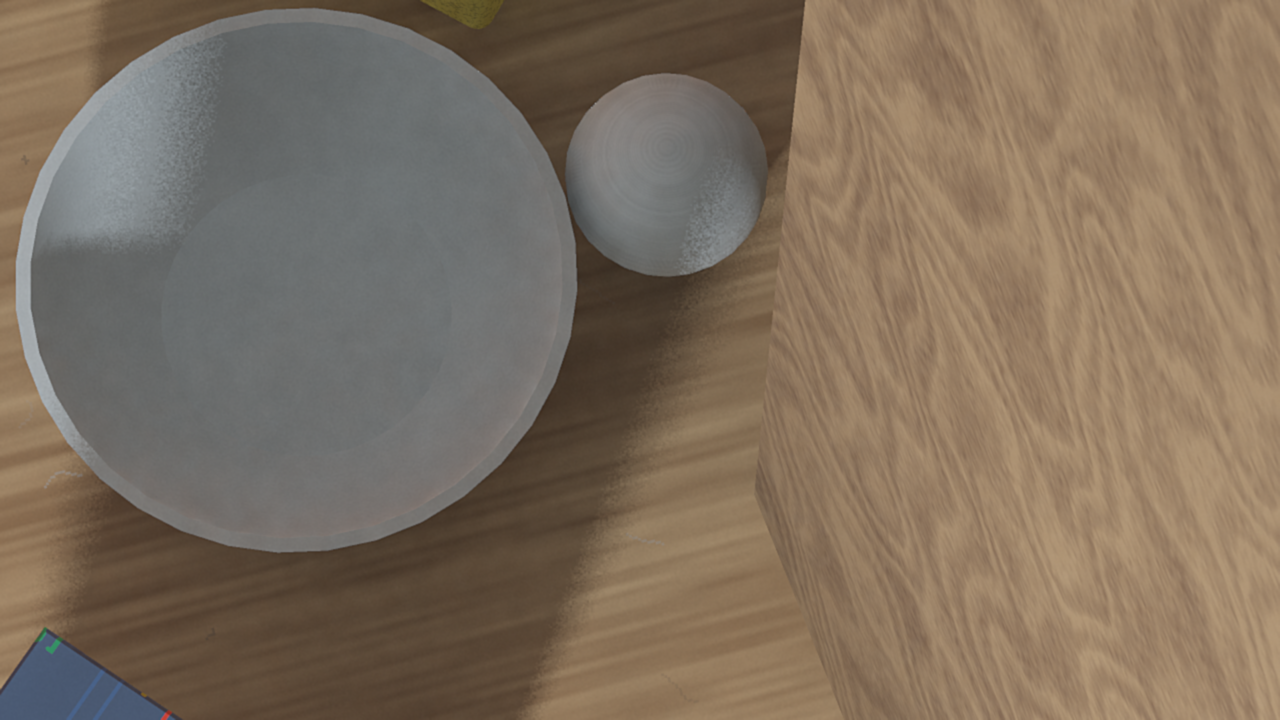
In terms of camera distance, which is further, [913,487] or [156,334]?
[156,334]

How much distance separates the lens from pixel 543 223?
1.036m

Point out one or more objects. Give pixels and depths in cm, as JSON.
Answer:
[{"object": "bowl", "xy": [296, 280], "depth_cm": 105.7}]

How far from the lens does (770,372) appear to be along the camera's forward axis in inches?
36.82

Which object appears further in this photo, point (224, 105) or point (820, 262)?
point (224, 105)

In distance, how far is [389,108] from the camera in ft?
3.458

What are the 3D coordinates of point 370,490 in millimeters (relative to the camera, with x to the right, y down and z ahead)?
(-56, 27, 1038)

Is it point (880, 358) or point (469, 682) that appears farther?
point (469, 682)

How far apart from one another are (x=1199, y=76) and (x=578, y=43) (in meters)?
0.600

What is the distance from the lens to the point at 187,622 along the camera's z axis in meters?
1.044

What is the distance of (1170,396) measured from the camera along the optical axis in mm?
554

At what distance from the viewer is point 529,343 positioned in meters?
1.037

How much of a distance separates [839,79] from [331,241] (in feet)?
1.185

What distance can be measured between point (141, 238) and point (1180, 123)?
1.907 feet

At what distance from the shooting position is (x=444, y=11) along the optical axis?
1072 millimetres

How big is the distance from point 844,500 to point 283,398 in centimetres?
19.4

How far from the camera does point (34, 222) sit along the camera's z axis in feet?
3.370

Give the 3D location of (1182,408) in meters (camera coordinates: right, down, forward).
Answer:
(0.060, 0.005, 0.550)
